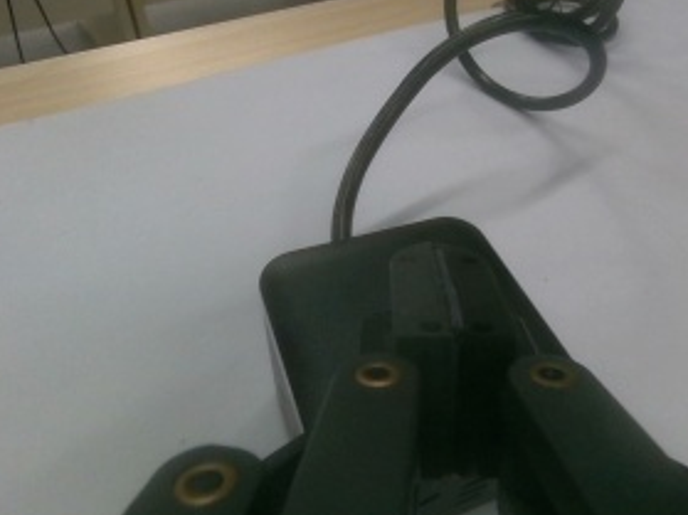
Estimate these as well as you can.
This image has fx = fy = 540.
Give an estimate of the distance between the black cube-shaped power socket at (341, 294) and the spot at (198, 124). (in centimetres) -> 18.3 centimeters
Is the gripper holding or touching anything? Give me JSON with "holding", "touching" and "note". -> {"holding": null, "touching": "unclear", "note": "The jaws look closed and are in front of a dark box, but contact can't be made out"}
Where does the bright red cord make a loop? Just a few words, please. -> The cord is dark, not red; it loops at the upper right.
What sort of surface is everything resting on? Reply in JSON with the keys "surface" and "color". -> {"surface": "flat, smooth tabletop-like surface", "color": "white or pale grey"}
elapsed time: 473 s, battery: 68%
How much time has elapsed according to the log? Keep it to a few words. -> 473 s
